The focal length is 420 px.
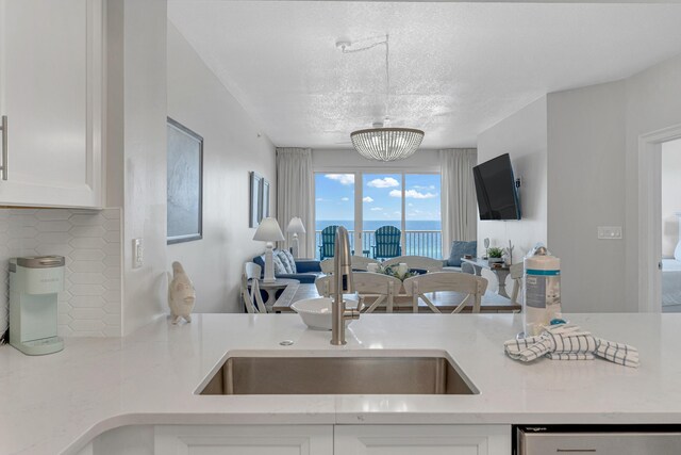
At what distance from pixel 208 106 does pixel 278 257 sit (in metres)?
2.40

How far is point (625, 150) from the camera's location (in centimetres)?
402

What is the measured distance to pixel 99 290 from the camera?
1403 mm

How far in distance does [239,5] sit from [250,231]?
304 centimetres

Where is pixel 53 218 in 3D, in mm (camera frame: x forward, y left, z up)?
(1380, 949, 28)

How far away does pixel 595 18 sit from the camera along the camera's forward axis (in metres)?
2.73

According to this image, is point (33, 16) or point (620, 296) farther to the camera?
point (620, 296)

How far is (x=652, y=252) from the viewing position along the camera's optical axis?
3.79m

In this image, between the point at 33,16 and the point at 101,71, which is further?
the point at 101,71

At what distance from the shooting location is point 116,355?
122 cm

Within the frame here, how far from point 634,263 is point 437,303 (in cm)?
236

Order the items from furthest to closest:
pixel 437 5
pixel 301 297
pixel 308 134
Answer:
pixel 308 134 → pixel 301 297 → pixel 437 5

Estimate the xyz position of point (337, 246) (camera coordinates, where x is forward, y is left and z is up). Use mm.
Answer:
(1306, 8, -60)

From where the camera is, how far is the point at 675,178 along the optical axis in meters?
6.54

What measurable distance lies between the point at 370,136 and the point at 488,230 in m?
3.29

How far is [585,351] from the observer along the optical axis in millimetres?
1194

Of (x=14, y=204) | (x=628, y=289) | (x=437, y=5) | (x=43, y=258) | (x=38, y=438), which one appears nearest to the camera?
(x=38, y=438)

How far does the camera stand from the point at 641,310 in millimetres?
3895

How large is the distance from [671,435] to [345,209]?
707cm

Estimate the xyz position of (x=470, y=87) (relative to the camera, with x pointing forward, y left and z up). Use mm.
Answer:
(4172, -1304, 1395)

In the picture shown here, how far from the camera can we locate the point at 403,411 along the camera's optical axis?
891mm

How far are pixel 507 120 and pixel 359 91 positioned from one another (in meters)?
2.35

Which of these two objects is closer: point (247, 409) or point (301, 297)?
point (247, 409)
